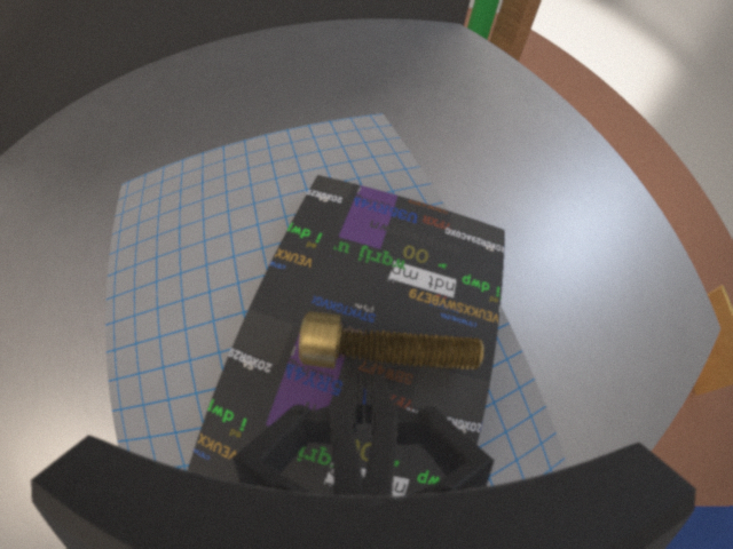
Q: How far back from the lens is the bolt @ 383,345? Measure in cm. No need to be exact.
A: 13 cm.
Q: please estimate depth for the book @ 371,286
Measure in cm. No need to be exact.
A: 16 cm.
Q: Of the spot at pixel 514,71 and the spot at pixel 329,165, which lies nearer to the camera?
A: The spot at pixel 329,165.
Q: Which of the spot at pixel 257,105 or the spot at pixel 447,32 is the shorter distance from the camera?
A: The spot at pixel 257,105.
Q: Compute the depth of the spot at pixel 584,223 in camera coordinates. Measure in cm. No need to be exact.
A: 22 cm.
